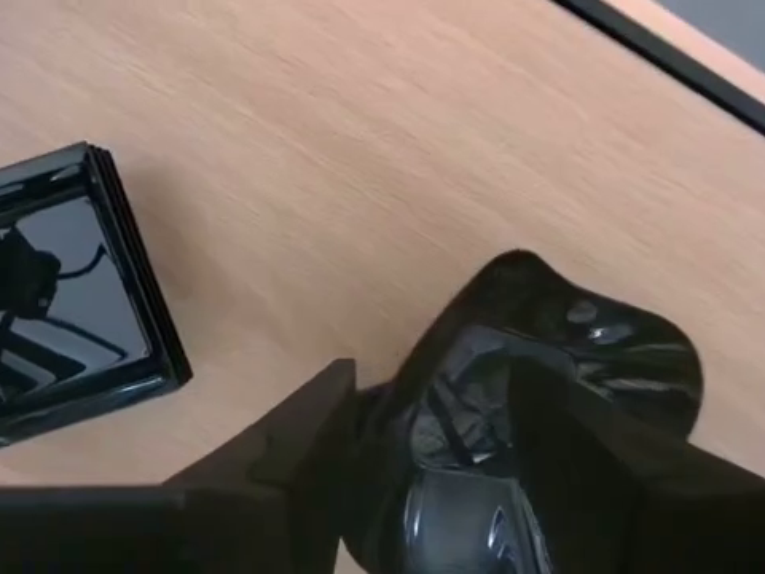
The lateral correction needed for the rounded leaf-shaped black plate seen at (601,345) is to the right.
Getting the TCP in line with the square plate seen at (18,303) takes 0.10 m to the left and 0.01 m up.
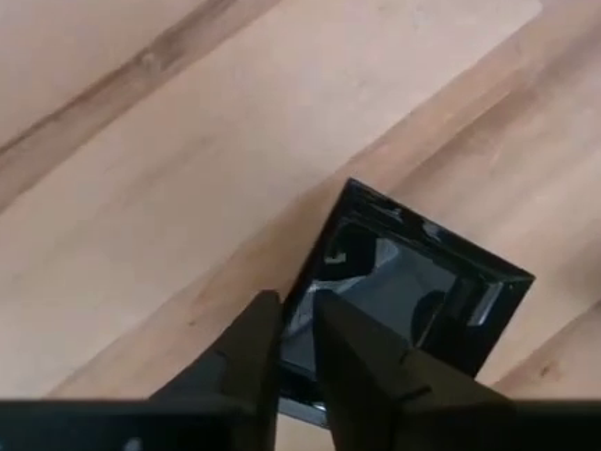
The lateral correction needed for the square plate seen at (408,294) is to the right.
